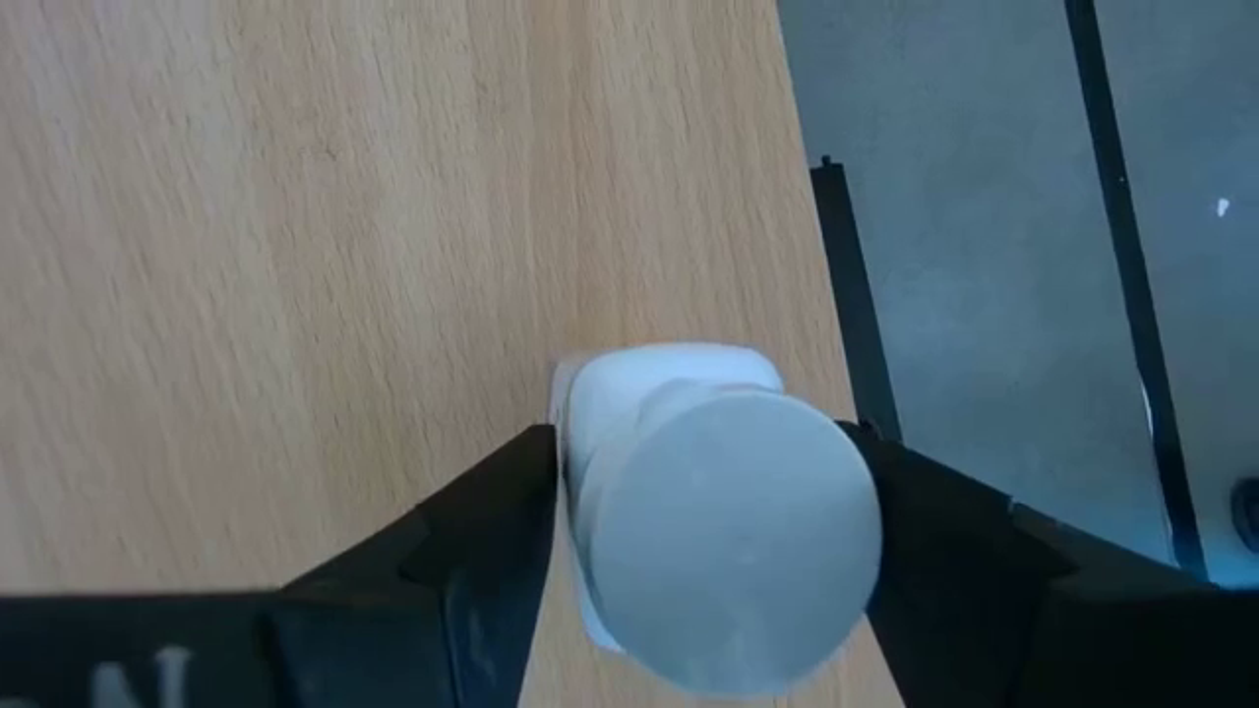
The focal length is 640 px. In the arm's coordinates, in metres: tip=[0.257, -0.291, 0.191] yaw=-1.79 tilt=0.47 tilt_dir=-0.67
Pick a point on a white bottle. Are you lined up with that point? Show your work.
White bottle: at (689, 494)
Spot straight below the gripper: (691, 458)
Error right in the picture: about -0.010 m
Error up in the picture: about -0.001 m
Picture right, in the arm's axes = (cos(yaw), sin(yaw)) = (cos(-1.79), sin(-1.79)) = (-0.217, -0.976)
Picture up, in the arm's axes = (-sin(yaw), cos(yaw)) = (0.976, -0.217)
Move = error right * picture right + error up * picture up = -0.010 * (-0.217, -0.976) + (-0.001) * (0.976, -0.217) = (0.001, 0.010) m
Target = tip + move = (0.257, -0.291) + (0.001, 0.010) = (0.258, -0.281) m
Distance to move = sqrt(0.001^2 + 0.010^2) = 0.010 m
Lined up (within 0.02 m)? 0.010 < 0.02, so yes
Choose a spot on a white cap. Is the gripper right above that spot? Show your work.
White cap: at (846, 531)
Spot straight below the gripper: (691, 458)
Error right in the picture: about 0.011 m
Error up in the picture: about -0.006 m
Picture right, in the arm's axes = (cos(yaw), sin(yaw)) = (cos(-1.79), sin(-1.79)) = (-0.217, -0.976)
Picture up, in the arm's axes = (-sin(yaw), cos(yaw)) = (0.976, -0.217)
Move = error right * picture right + error up * picture up = 0.011 * (-0.217, -0.976) + (-0.006) * (0.976, -0.217) = (-0.008, -0.009) m
Target = tip + move = (0.257, -0.291) + (-0.008, -0.009) = (0.249, -0.300) m
Distance to move = sqrt((-0.008)^2 + (-0.009)^2) = 0.012 m
Lined up (within 0.02 m)? 0.012 < 0.02, so yes
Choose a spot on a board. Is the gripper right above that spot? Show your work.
Board: at (298, 236)
Spot straight below the gripper: (691, 458)
Error right in the picture: about -0.077 m
Error up in the picture: about 0.045 m
Picture right, in the arm's axes = (cos(yaw), sin(yaw)) = (cos(-1.79), sin(-1.79)) = (-0.217, -0.976)
Picture up, in the arm's axes = (-sin(yaw), cos(yaw)) = (0.976, -0.217)
Move = error right * picture right + error up * picture up = -0.077 * (-0.217, -0.976) + 0.045 * (0.976, -0.217) = (0.061, 0.065) m
Target = tip + move = (0.257, -0.291) + (0.061, 0.065) = (0.318, -0.226) m
Distance to move = sqrt(0.061^2 + 0.065^2) = 0.089 m
Lined up (within 0.02 m)? 0.089 >= 0.02, so no
